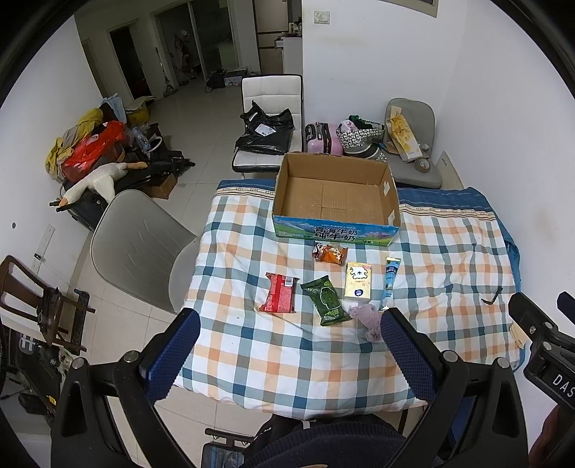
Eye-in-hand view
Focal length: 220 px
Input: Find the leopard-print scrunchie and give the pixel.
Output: Not visible
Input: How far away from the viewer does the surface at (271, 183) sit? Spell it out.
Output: Seventy-three centimetres
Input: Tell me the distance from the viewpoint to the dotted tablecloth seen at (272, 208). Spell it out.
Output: Dotted tablecloth not found
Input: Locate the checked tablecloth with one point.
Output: (449, 259)
